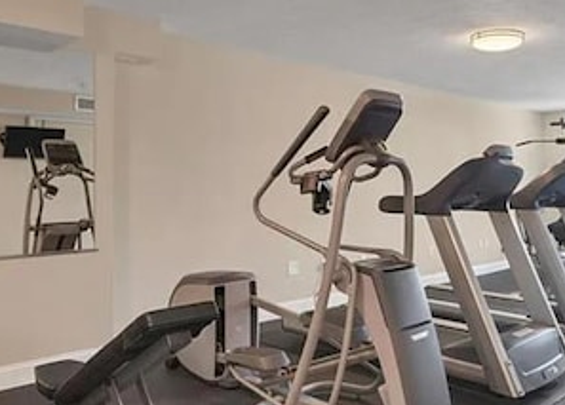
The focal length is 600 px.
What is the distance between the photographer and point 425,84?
6.61 meters

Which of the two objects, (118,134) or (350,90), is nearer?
(118,134)

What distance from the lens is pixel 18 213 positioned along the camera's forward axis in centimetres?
354

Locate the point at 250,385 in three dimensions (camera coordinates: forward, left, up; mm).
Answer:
(3092, 171, -947)

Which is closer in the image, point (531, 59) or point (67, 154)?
point (67, 154)

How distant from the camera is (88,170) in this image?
377 cm

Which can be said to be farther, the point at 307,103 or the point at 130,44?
the point at 307,103

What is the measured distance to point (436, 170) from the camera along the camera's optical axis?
706 cm

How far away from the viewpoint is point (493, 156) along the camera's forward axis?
3.47 m

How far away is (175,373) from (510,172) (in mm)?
2404

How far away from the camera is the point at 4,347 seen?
11.3 feet

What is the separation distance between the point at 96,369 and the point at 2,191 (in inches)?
75.9

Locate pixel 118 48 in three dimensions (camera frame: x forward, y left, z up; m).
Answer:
(3.88, 1.07, 1.01)

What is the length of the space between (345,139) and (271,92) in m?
2.75

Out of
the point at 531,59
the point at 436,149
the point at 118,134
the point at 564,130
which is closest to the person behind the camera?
the point at 118,134

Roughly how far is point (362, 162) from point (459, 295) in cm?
130

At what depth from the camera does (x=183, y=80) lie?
179 inches

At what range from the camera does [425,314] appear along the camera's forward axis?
2736 millimetres

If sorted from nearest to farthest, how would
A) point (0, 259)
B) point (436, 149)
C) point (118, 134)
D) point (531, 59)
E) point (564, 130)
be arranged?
point (0, 259)
point (118, 134)
point (531, 59)
point (436, 149)
point (564, 130)

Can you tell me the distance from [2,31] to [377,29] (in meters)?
2.45

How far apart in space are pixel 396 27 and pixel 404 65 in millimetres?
1381

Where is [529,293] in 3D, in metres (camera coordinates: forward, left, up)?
(3.99, -1.63, -0.60)

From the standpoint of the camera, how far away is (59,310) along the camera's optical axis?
3.67 m
